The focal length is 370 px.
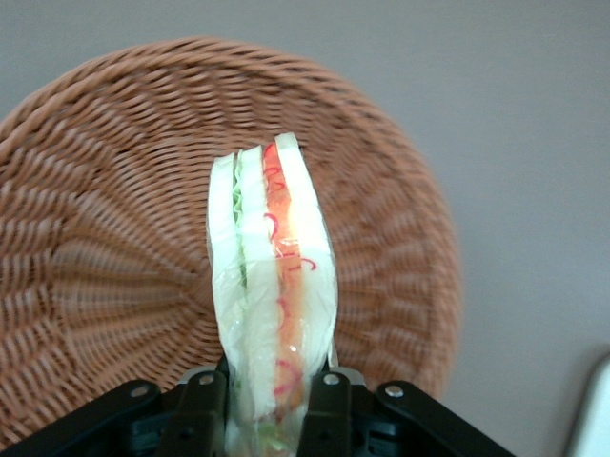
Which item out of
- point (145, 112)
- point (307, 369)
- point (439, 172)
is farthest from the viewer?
point (439, 172)

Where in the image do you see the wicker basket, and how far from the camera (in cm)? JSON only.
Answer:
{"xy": [114, 239], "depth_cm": 24.1}

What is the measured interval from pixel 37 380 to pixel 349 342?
7.79 inches

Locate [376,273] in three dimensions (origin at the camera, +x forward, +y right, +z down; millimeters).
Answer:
(255, 48, 28)

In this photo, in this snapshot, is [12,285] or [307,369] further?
[12,285]

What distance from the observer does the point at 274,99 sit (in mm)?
220

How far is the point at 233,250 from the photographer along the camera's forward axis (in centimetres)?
14.0

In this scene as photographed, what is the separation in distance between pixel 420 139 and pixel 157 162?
0.185 m

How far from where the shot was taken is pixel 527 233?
0.280 metres

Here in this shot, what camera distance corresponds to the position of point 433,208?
0.214 m

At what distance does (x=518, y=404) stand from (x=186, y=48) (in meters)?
0.338

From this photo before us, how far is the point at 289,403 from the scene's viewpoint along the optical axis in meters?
0.121

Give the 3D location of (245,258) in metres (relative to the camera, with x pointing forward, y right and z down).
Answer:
(0.138, -0.023, 0.009)

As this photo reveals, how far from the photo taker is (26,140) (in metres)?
0.200

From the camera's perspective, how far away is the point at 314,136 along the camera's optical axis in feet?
0.775

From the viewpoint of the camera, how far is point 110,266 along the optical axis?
0.241m

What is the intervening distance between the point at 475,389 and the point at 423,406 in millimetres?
214

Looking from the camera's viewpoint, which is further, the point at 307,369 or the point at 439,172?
the point at 439,172
